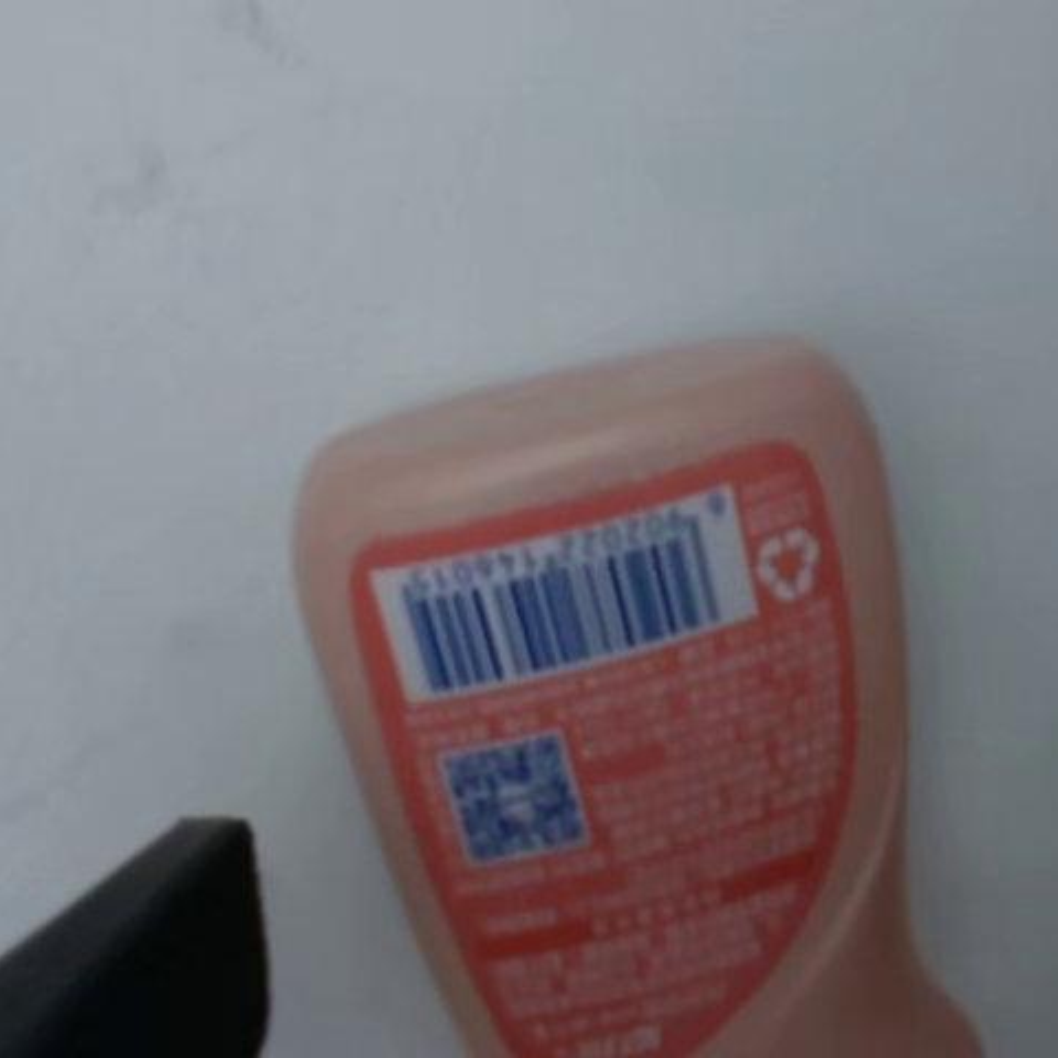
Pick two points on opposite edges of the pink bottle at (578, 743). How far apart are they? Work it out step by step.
True span ≈ 5.3 cm
Endpoints: (362, 779), (901, 691)
Apparent span = √((901 - 362)² + (779 - 691)²) = 546 px
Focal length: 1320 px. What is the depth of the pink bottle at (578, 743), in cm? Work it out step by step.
Distance from the camera = focal length · true span / apparent span = 1320 · 5.3 / 546 = 12.8 cm
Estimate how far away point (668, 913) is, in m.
0.126
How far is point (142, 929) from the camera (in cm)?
9.6
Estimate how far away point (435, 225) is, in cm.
13.2
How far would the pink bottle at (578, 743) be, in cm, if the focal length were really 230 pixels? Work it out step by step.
Distance from the camera = focal length · true span / apparent span = 230 · 5.3 / 546 = 2.2 cm
